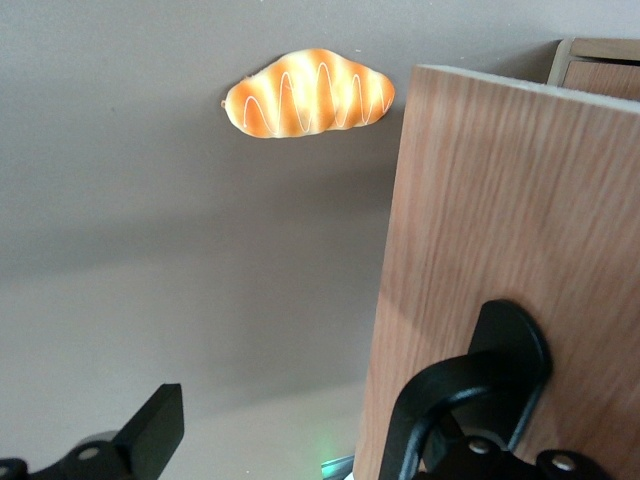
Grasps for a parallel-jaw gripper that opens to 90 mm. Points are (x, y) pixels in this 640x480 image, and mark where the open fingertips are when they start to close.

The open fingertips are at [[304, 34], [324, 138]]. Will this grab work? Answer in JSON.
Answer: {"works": true}

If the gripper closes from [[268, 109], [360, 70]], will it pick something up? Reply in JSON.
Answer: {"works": false, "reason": "too_narrow"}

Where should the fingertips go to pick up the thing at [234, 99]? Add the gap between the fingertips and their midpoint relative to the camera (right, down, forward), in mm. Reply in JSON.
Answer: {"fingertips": [[305, 32], [315, 140]], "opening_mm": 82, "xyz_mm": [-10, -125, 310]}

